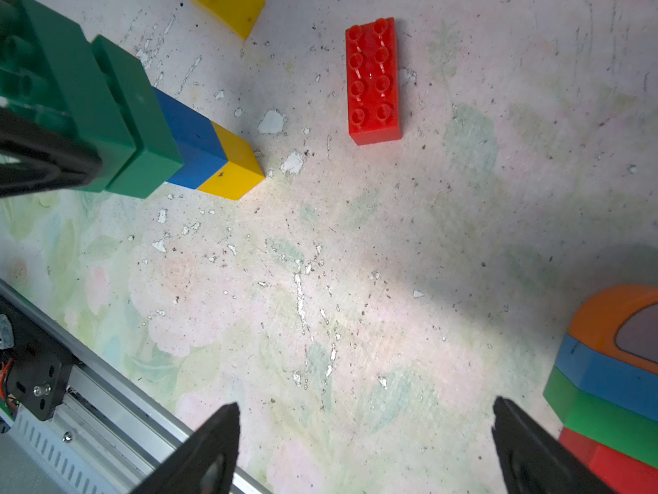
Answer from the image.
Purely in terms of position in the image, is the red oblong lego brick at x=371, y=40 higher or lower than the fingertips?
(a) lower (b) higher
b
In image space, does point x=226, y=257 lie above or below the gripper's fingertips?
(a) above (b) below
a
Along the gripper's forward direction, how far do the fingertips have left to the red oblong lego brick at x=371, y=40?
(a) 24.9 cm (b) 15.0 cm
b
